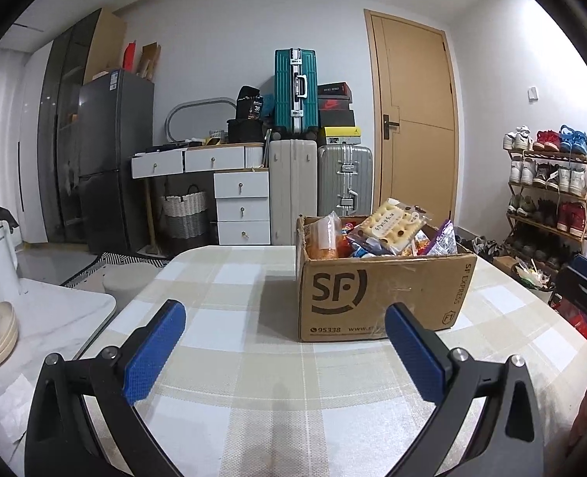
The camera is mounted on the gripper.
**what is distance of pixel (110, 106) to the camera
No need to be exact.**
154 cm

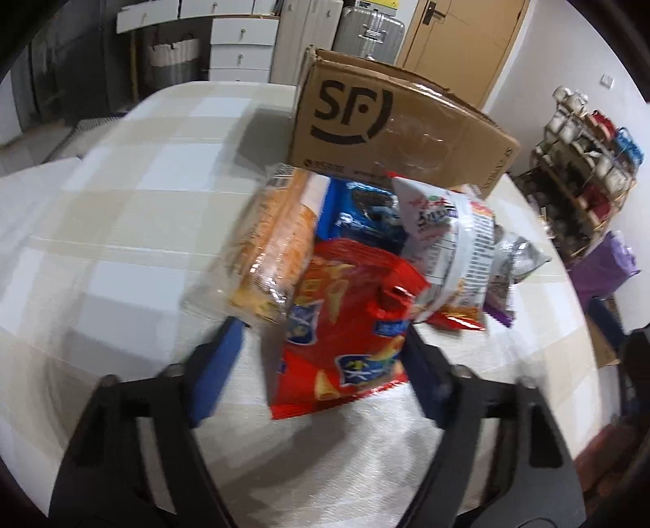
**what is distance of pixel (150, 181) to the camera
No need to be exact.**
19 cm

